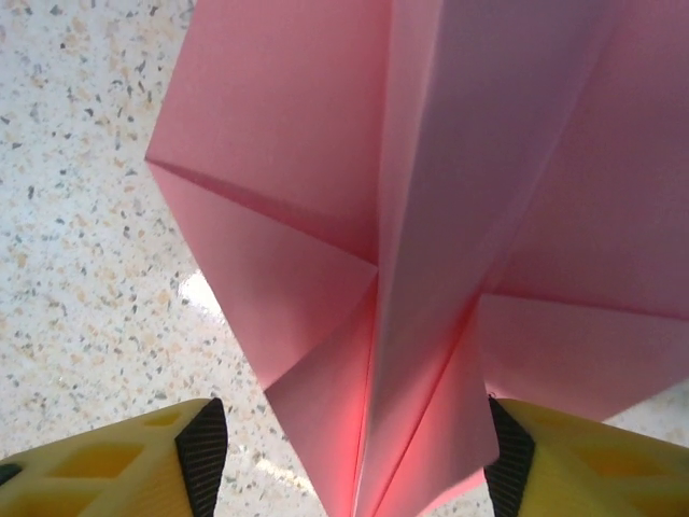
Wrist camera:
**Question:** tcp to the paper at (x=417, y=193) along the approach axis, how far
Tell me briefly.
**Answer:** Approximately 1 cm.

**Question:** What translation, sideways and vertical only, points the jaws at the paper at (x=417, y=193)? Tell me briefly.
**Answer:** Shift it 1 cm right and 5 cm up.

